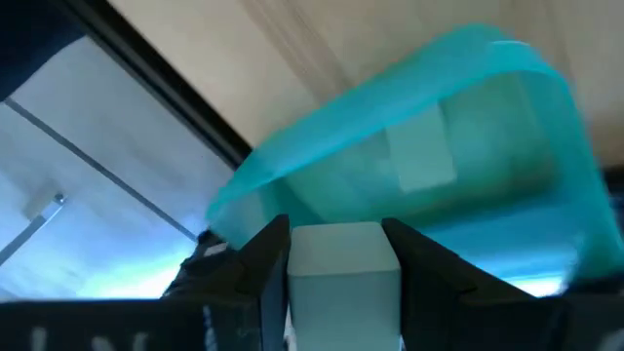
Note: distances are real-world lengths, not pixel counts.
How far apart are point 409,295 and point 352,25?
0.476 ft

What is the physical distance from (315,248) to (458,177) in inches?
6.05

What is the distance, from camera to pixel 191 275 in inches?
13.41

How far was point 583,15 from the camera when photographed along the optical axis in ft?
0.47

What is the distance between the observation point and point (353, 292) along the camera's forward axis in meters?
0.08

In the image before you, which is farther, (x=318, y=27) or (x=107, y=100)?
(x=107, y=100)

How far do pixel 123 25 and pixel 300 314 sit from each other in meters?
0.22

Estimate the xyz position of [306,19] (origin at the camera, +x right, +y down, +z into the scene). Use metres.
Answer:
(-0.002, -0.086, 0.177)

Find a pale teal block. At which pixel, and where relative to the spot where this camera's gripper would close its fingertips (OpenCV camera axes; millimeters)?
(339,255), offset (-3, 3, -26)

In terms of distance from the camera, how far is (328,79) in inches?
7.85

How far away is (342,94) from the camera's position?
0.20m

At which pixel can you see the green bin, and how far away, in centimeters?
[419, 166], 21.0 centimeters

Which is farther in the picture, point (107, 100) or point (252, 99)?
point (107, 100)

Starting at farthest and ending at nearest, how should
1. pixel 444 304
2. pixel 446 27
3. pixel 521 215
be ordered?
pixel 521 215 → pixel 446 27 → pixel 444 304

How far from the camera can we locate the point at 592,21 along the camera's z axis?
14.3 centimetres

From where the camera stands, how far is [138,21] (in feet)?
0.65

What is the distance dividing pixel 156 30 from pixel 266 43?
0.241ft

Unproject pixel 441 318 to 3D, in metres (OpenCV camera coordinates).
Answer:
(0.029, 0.031, 0.068)

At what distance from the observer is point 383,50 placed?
0.18 m
